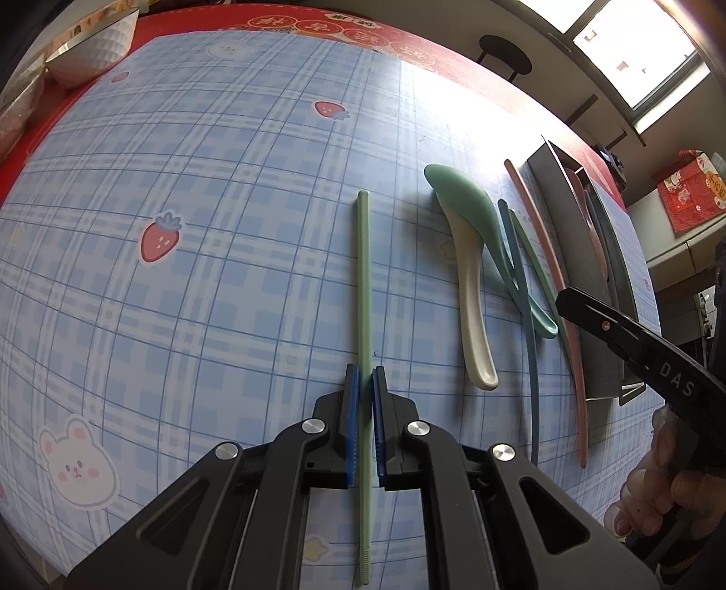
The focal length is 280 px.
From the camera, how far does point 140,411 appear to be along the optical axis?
9.2 cm

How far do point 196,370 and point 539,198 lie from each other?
0.321m

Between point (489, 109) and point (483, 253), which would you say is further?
point (489, 109)

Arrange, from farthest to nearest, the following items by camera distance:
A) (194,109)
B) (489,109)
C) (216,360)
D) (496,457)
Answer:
(489,109) → (194,109) → (216,360) → (496,457)

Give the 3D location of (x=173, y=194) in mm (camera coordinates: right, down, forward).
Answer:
(-109, -62, 127)

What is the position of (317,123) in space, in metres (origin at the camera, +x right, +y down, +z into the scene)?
(-0.032, -0.131, 0.173)

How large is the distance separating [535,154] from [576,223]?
0.341 ft

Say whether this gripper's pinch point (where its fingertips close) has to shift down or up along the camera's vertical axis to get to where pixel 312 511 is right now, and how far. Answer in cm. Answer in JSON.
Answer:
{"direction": "down", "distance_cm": 6.3}

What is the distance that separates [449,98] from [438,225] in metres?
0.209

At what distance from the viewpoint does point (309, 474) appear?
6.4 centimetres

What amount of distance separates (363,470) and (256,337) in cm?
8.0

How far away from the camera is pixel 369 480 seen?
0.114 m

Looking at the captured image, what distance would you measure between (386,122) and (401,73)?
12.7 centimetres

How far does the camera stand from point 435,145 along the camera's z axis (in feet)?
0.666

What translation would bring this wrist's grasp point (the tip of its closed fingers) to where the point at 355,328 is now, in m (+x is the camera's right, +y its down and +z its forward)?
(-0.002, -0.022, 0.005)

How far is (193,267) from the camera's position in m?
0.120

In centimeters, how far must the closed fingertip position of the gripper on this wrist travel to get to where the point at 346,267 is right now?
5.5

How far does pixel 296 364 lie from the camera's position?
12.2 centimetres

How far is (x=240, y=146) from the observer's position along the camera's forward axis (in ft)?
0.488

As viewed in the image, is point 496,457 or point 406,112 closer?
point 496,457

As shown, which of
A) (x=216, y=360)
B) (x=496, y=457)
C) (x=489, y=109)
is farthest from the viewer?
(x=489, y=109)

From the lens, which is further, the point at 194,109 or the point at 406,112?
the point at 406,112

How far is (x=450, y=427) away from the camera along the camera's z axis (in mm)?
134

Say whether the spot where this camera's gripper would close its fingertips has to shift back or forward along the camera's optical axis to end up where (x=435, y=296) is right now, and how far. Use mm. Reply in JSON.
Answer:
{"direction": "forward", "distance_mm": 25}

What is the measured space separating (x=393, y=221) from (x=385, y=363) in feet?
0.276

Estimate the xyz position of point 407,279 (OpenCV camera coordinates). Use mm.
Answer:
(26, -12, 153)

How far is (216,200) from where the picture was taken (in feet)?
0.439
